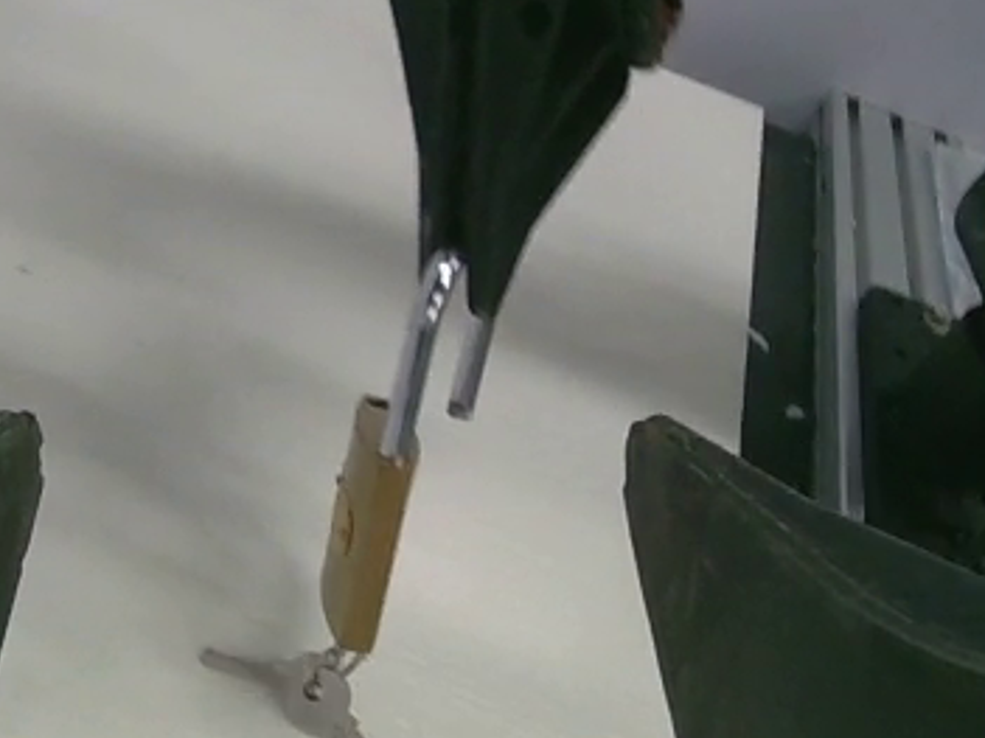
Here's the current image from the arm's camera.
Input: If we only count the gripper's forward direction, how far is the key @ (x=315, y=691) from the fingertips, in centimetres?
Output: 4.0 centimetres
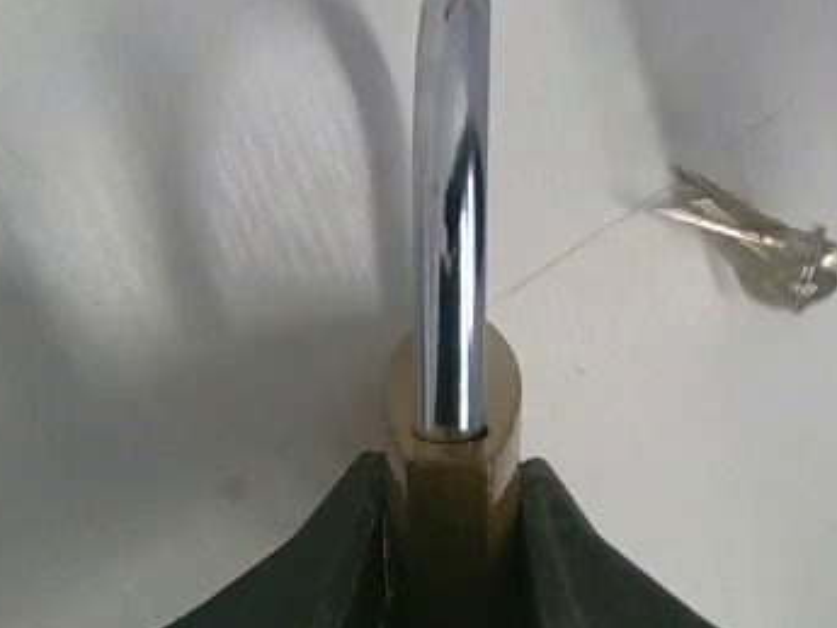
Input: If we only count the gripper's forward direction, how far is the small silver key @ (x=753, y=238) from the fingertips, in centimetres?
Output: 7.5 centimetres
